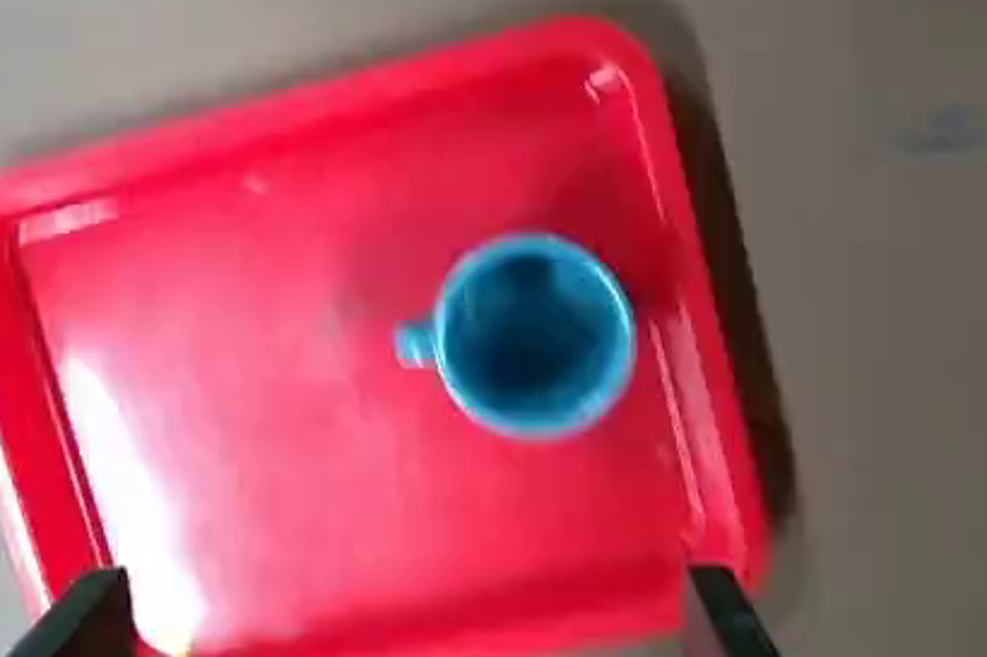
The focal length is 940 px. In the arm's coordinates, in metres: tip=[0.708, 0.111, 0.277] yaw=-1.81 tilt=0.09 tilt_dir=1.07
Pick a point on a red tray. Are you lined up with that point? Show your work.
Red tray: at (172, 302)
Going straight down, the gripper lands at: (499, 316)
Error right in the picture ≈ -0.153 m
Error up in the picture ≈ 0.005 m
Picture right, in the arm's axes = (cos(yaw), sin(yaw)) = (cos(-1.81), sin(-1.81)) = (-0.237, -0.972)
Picture up, in the arm's axes = (-sin(yaw), cos(yaw)) = (0.972, -0.237)
Move = error right * picture right + error up * picture up = -0.153 * (-0.237, -0.972) + 0.005 * (0.972, -0.237) = (0.041, 0.148) m
New position = tip + move = (0.708, 0.111) + (0.041, 0.148) = (0.749, 0.259) m
Length of the move = sqrt(0.041^2 + 0.148^2) = 0.154 m
Lined up (within 0.02 m)? 0.154 >= 0.02, so no
